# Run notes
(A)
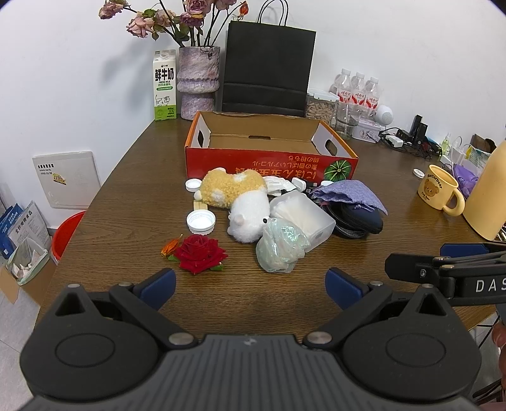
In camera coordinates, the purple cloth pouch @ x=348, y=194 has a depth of 32.4 centimeters.
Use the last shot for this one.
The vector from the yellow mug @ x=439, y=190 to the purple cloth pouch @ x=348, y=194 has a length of 32.6 centimeters.
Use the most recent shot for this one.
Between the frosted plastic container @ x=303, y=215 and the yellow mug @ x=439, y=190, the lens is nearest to the frosted plastic container.
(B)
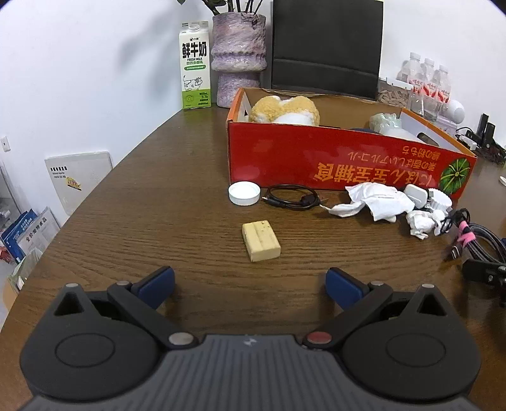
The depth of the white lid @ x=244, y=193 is 22.4 centimeters.
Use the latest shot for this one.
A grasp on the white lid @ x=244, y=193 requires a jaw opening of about 3.0 centimeters.
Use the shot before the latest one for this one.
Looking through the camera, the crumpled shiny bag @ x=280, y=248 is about 26.6 centimeters away.
